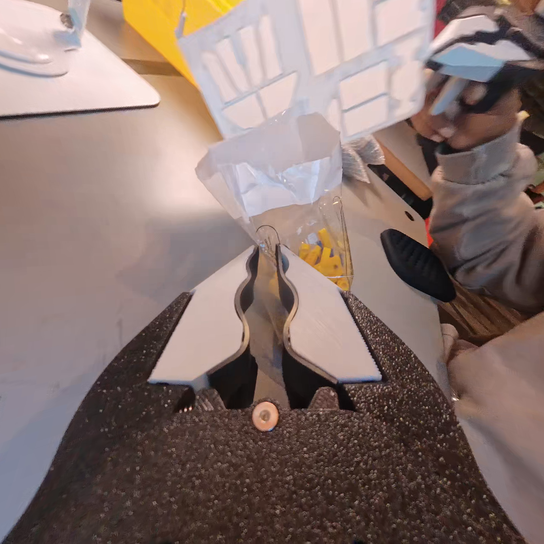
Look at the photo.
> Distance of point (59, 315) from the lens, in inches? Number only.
5.3
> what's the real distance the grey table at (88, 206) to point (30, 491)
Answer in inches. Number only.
6.8
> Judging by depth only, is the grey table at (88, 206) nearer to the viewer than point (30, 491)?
No.
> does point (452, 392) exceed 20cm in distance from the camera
Yes.
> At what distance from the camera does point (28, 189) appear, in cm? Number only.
16.2
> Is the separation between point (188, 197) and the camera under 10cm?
No.
